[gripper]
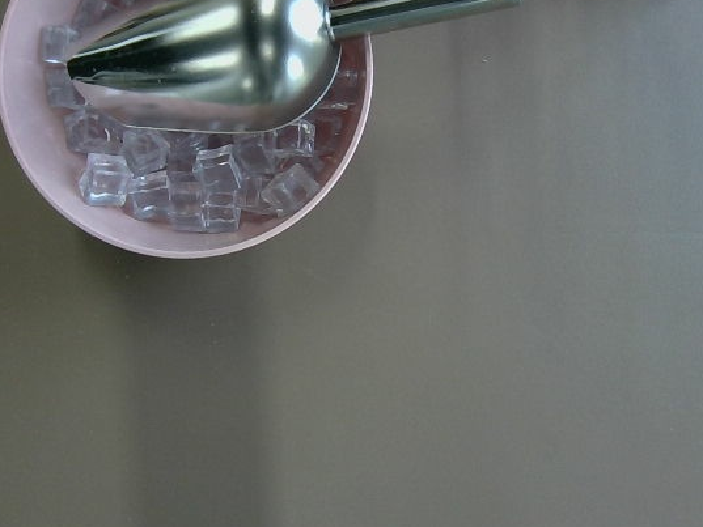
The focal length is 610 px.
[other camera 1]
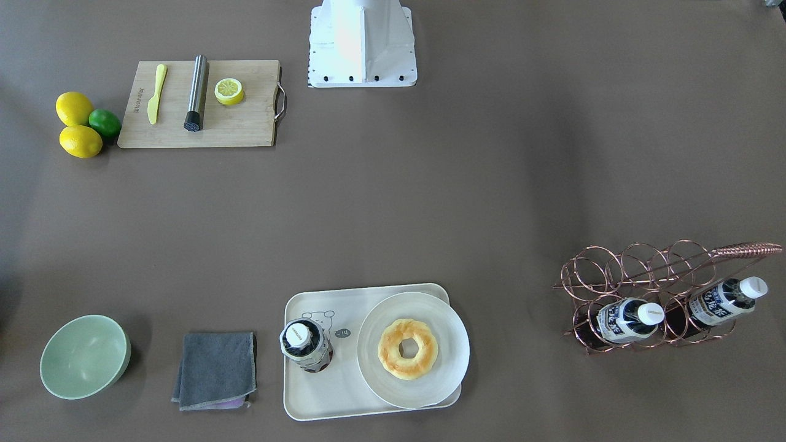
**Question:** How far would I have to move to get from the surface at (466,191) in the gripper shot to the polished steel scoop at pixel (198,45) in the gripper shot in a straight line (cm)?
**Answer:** 20.0 cm

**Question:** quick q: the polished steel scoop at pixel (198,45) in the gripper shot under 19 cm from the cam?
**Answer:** no

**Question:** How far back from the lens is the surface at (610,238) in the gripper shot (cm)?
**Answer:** 41.5 cm

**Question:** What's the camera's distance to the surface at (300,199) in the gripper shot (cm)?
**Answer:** 34.5 cm

